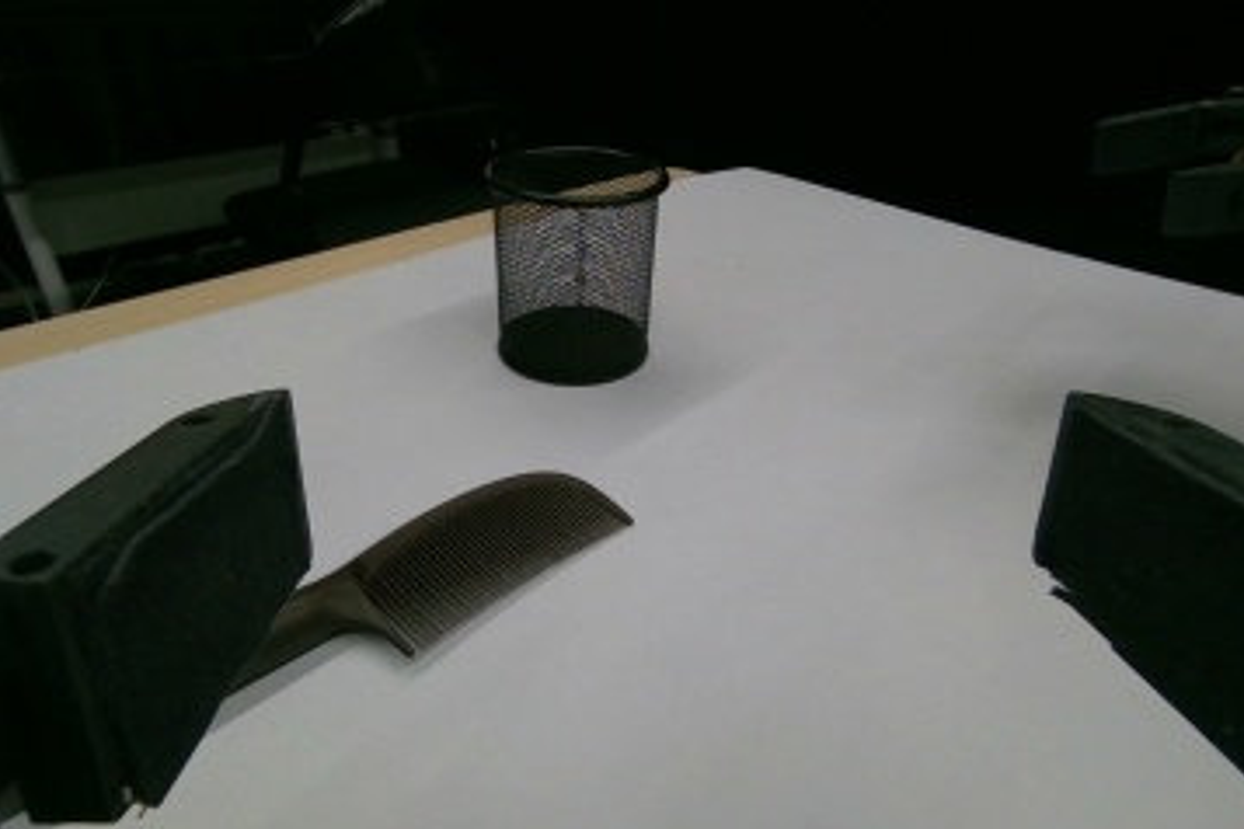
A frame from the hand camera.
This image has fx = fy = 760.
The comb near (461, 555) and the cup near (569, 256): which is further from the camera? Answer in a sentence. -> Comparing the cup near (569, 256) and the comb near (461, 555), the more distant object is the cup.
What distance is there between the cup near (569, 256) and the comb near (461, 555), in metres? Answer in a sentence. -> The segment joining the cup near (569, 256) and the comb near (461, 555) has a length of 0.152 metres.
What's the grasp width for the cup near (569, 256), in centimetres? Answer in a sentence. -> To grasp the cup near (569, 256), the gripper must open about 7.6 centimetres.
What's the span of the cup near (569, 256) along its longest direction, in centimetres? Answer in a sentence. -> The estimated length of the cup near (569, 256) is 12.7 centimetres.
